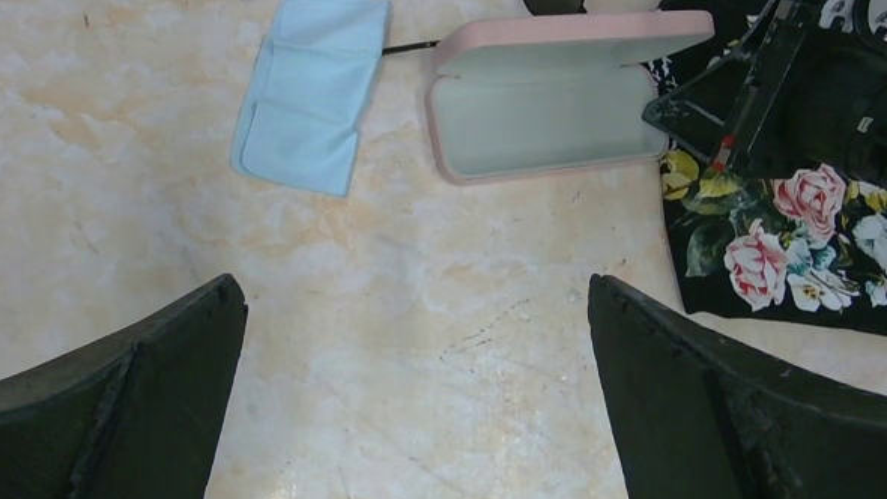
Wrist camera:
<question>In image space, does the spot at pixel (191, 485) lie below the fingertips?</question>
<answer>yes</answer>
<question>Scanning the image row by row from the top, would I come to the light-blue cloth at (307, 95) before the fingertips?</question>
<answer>yes</answer>
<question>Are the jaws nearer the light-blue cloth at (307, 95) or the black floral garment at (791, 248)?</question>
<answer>the light-blue cloth</answer>
